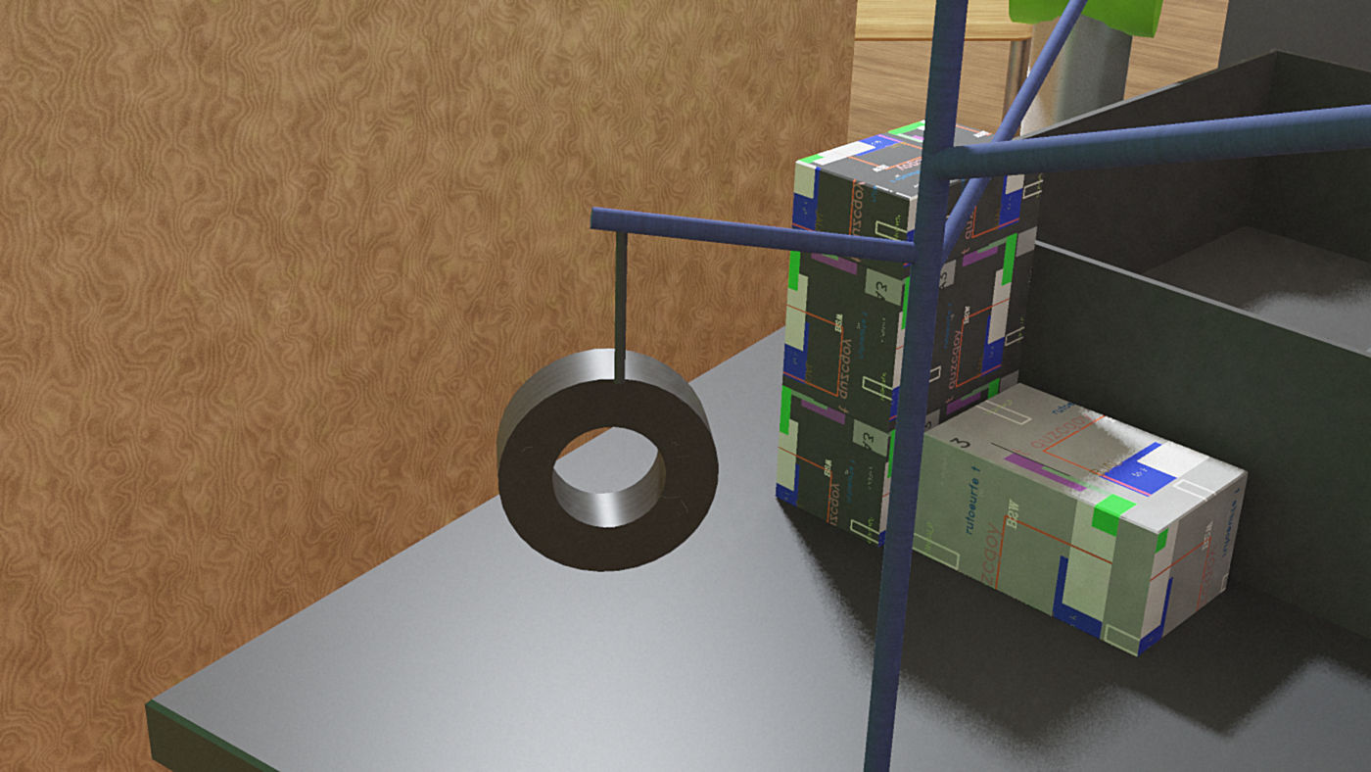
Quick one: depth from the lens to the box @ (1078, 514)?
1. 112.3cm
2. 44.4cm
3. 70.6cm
3
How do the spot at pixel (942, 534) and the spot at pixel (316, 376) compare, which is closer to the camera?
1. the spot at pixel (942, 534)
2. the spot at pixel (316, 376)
1
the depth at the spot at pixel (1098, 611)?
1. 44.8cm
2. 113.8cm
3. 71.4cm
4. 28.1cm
3
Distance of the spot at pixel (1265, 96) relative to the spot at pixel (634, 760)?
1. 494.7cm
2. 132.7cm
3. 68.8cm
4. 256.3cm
3
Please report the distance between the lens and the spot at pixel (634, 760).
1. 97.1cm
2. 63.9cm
2
